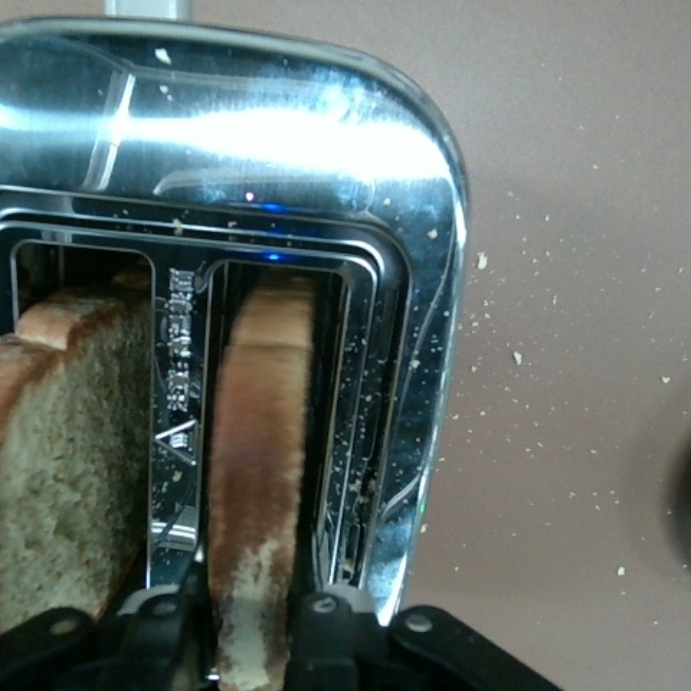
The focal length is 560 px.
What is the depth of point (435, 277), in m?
0.146
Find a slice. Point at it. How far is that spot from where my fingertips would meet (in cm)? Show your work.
Where the fingertips would meet: at (257, 562), depth: about 16.4 cm
Slice: at (261, 406), depth: about 13.0 cm
Ahead = object depth - fingertip depth = 13.0 - 16.4 = -3.4 cm
Right of the fingertips: about 0.3 cm
Down from the fingertips: about -4.9 cm
Distance = sqrt(ahead^2 + right^2 + down^2) = sqrt((-3.4)^2 + 0.3^2 + (-4.9)^2) = 6.0 cm
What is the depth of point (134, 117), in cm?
13.2
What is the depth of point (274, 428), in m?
0.129
